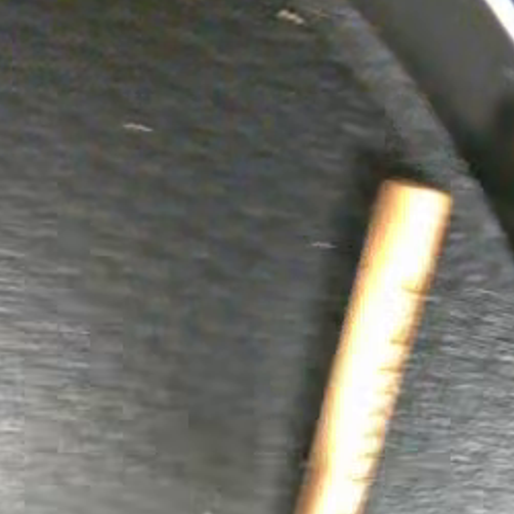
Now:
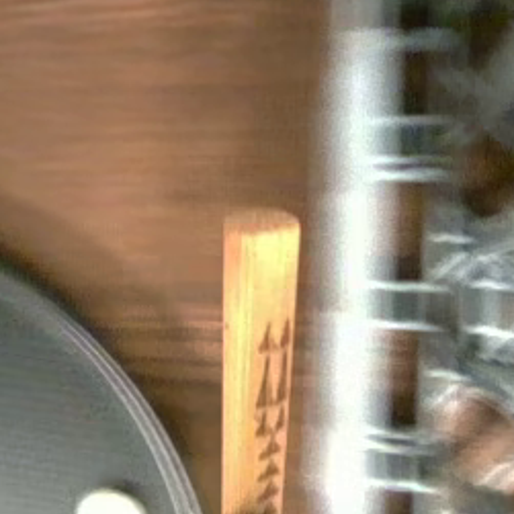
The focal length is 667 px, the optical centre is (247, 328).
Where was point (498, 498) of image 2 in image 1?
out of view
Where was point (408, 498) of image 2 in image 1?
out of view
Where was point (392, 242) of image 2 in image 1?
out of view
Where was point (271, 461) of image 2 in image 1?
moved
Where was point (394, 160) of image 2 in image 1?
out of view
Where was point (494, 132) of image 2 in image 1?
out of view
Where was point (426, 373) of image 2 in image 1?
out of view
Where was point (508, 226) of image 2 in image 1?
out of view
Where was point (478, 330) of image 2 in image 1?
out of view
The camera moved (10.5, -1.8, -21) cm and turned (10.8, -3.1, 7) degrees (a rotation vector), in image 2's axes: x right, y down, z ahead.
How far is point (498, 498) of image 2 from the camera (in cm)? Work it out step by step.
Match in image 1: out of view, so can't triangulate
Depth by eye ≈ 28.7 cm
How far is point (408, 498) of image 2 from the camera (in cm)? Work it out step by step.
Match in image 1: out of view, so can't triangulate
Depth by eye ≈ 28.6 cm
